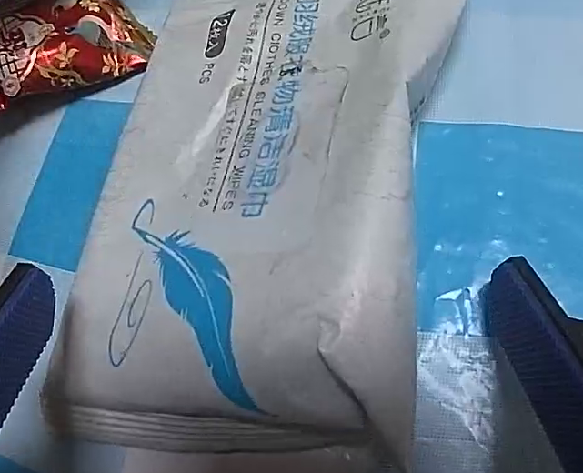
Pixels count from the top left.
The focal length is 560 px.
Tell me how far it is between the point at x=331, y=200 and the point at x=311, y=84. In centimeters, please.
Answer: ~3.5 cm
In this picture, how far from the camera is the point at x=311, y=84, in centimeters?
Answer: ~12.9 cm
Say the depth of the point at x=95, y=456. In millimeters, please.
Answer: ~128 mm
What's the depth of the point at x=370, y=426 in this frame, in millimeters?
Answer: ~105 mm
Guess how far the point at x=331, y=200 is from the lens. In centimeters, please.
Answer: ~11.0 cm
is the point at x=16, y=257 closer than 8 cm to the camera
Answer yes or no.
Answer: No
